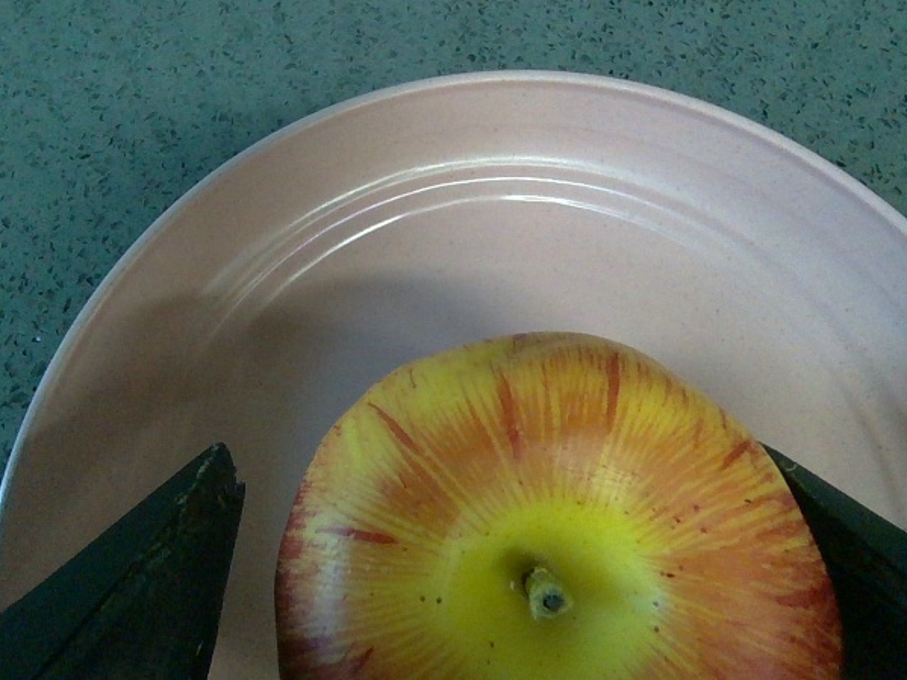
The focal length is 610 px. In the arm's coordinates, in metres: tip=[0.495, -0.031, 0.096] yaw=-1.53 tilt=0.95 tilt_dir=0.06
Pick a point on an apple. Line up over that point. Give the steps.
Apple: pixel (532, 506)
Where the gripper would land: (475, 452)
Gap right in the image: about 0.003 m
Gap up in the image: about -0.013 m
Image right, in the arm's axes = (cos(yaw), sin(yaw)) = (cos(-1.53), sin(-1.53)) = (0.041, -0.999)
Image up, in the arm's axes = (-sin(yaw), cos(yaw)) = (0.999, 0.041)
Move = gap right * image right + gap up * image up = 0.003 * (0.041, -0.999) + (-0.013) * (0.999, 0.041) = (-0.013, -0.004) m
Goal = tip + move = (0.495, -0.031) + (-0.013, -0.004) = (0.482, -0.035) m
Length of the move = sqrt((-0.013)^2 + (-0.004)^2) = 0.014 m
Lined up already (within 0.02 m)? 0.014 < 0.02, so yes
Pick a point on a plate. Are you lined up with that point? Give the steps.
Plate: pixel (427, 217)
Where the gripper would land: (475, 452)
Gap right in the image: about -0.009 m
Gap up in the image: about 0.061 m
Image right, in the arm's axes = (cos(yaw), sin(yaw)) = (cos(-1.53), sin(-1.53)) = (0.041, -0.999)
Image up, in the arm's axes = (-sin(yaw), cos(yaw)) = (0.999, 0.041)
Move = gap right * image right + gap up * image up = -0.009 * (0.041, -0.999) + 0.061 * (0.999, 0.041) = (0.061, 0.011) m
Goal = tip + move = (0.495, -0.031) + (0.061, 0.011) = (0.556, -0.020) m
Length of the move = sqrt(0.061^2 + 0.011^2) = 0.062 m
Lined up (within 0.02 m)? 0.062 >= 0.02, so no
